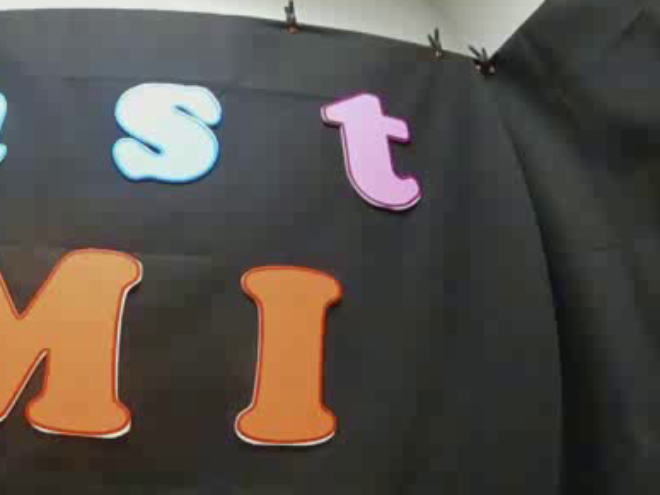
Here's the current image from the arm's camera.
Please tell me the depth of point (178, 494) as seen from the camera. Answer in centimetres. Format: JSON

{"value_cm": 68.4}

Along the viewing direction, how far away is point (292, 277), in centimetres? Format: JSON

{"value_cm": 89.8}

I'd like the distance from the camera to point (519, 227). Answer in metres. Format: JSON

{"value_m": 1.096}

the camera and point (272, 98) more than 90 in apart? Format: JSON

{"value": false}

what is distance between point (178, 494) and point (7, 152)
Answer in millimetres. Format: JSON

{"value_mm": 711}

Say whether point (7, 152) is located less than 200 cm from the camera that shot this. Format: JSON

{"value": true}

